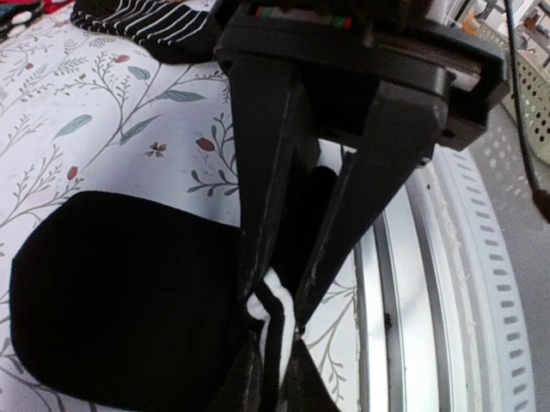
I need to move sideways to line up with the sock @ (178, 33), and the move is 7.6 cm left.
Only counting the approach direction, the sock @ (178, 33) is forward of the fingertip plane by 17.4 cm.
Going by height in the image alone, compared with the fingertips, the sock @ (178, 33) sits higher.
